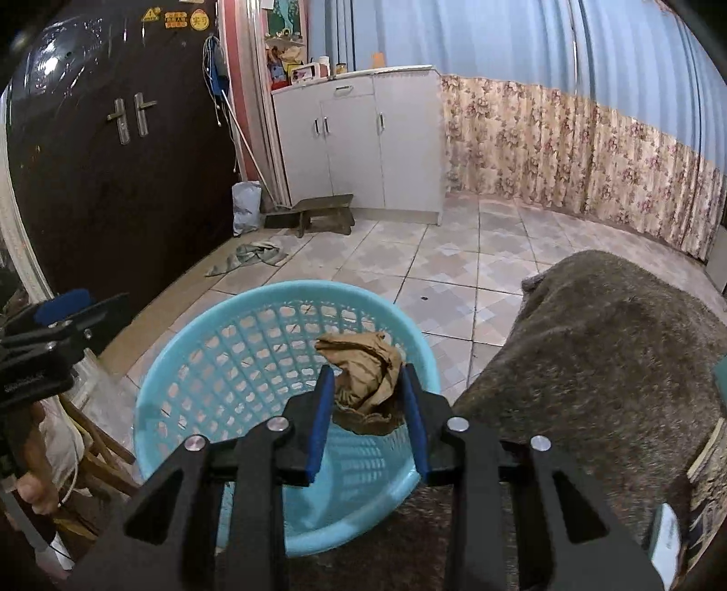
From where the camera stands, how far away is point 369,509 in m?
0.113

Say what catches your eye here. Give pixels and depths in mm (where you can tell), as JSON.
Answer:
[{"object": "grey-brown fuzzy blanket", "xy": [614, 364]}, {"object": "crumpled brown paper wad", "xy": [364, 378], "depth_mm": 121}]

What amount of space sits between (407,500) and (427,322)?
0.847m

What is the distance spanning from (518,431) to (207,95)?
6.473 feet

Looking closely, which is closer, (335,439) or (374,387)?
(374,387)

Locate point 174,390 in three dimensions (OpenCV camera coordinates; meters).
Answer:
(-0.182, 0.088, 0.214)

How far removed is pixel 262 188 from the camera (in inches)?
65.66

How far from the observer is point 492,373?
19.6cm

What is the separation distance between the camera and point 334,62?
1418 millimetres

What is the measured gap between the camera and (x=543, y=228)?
1485 mm

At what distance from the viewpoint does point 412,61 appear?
133.3 cm

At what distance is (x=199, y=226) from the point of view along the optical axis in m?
1.447

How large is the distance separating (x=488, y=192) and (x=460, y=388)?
1683mm

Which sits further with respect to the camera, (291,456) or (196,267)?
(196,267)

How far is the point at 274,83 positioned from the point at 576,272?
6.051 ft

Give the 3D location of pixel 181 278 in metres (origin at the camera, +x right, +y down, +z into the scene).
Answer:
(-1.045, -0.115, 1.361)

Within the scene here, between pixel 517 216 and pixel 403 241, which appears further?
pixel 517 216

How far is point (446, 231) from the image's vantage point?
4.858 feet
